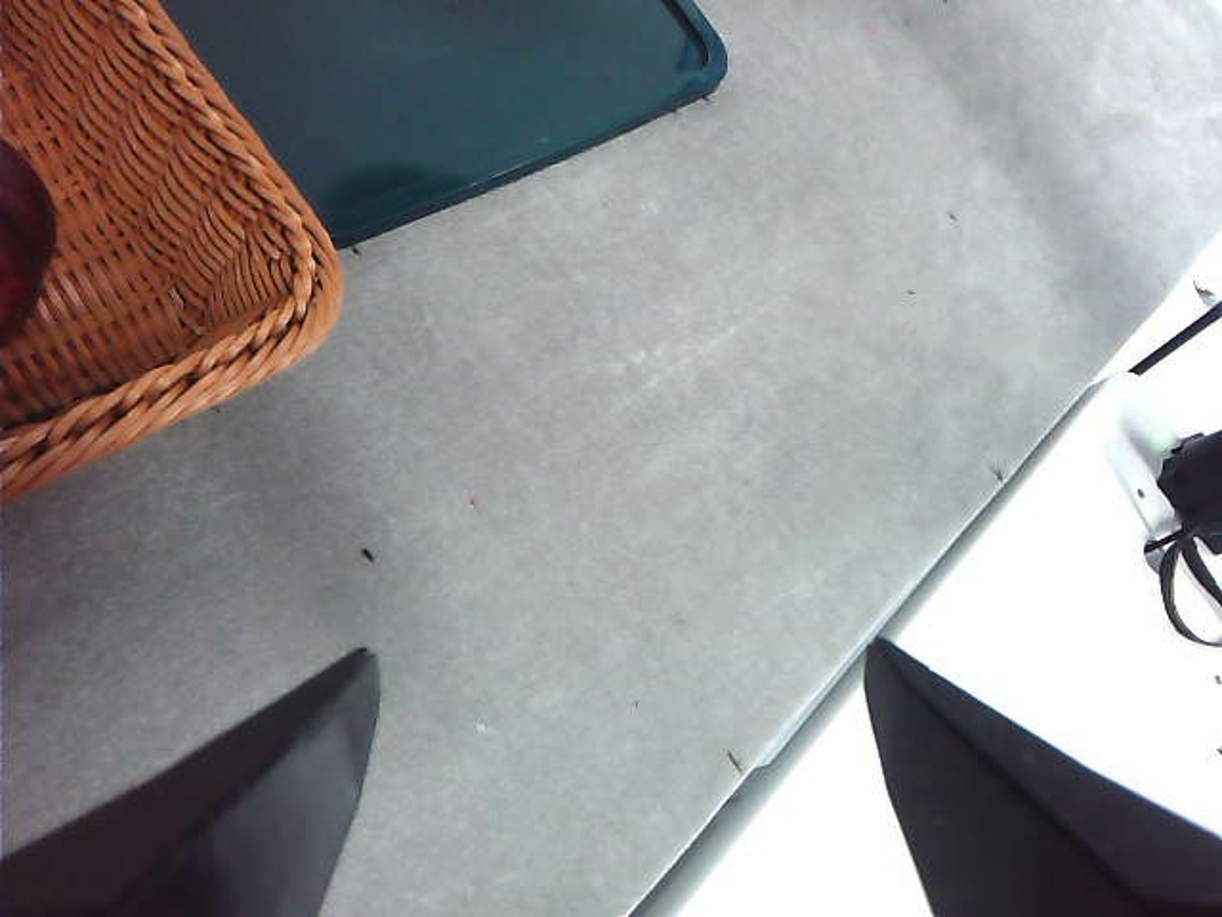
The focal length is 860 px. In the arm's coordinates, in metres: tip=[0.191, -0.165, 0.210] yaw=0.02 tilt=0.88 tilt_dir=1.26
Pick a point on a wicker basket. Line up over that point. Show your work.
Wicker basket: at (193, 281)
Where the gripper would land: (416, 794)
Gap right in the picture ~ -0.095 m
Gap up in the picture ~ 0.157 m
Picture right, in the arm's axes = (cos(yaw), sin(yaw)) = (cos(0.02), sin(0.02)) = (1.000, 0.020)
Picture up, in the arm's axes = (-sin(yaw), cos(yaw)) = (-0.020, 1.000)
Move = gap right * picture right + gap up * picture up = -0.095 * (1.000, 0.020) + 0.157 * (-0.020, 1.000) = (-0.098, 0.155) m
Target = tip + move = (0.191, -0.165) + (-0.098, 0.155) = (0.093, -0.010) m
Distance to move = sqrt((-0.098)**2 + 0.155**2) = 0.183 m
Lined up before moving (within 0.02 m)? 0.183 >= 0.02, so no
